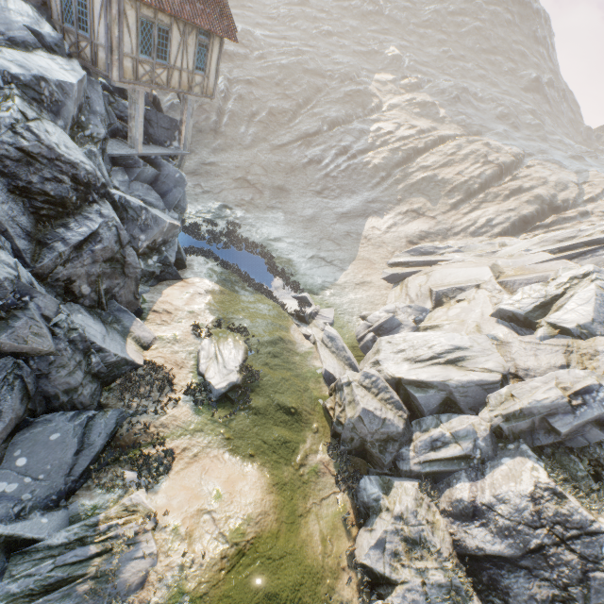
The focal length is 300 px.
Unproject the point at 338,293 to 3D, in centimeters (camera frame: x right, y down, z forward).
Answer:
(285, -70, 2366)

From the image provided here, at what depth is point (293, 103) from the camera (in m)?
41.4

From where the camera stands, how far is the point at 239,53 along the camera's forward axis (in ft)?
146

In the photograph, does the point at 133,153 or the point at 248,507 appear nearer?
the point at 248,507

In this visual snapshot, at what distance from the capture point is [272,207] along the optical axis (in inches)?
1220

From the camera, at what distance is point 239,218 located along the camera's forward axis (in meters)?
28.0

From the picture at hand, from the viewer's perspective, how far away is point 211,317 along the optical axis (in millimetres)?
15734

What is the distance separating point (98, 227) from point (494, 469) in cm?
1632

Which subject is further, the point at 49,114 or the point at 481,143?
the point at 481,143

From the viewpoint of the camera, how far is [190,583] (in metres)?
7.12

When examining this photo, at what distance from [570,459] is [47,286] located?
17.5 meters

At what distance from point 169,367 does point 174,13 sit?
1509 centimetres

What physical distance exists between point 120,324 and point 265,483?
7849mm

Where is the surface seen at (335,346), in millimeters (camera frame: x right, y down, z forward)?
(2002, 2679, 18047)

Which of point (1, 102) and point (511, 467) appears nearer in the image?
point (1, 102)

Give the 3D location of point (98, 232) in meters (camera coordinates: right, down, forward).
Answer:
(-6.90, -2.35, 10.24)

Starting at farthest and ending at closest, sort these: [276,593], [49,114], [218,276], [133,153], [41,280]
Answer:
[218,276] → [133,153] → [49,114] → [41,280] → [276,593]

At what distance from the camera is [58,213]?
9641 mm

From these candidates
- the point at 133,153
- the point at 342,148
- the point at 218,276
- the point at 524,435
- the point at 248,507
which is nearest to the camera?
the point at 248,507

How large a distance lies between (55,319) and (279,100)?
43575mm

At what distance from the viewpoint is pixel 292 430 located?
12.6 m

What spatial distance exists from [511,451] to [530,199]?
105 ft

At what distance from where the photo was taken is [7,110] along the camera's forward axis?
8000 mm
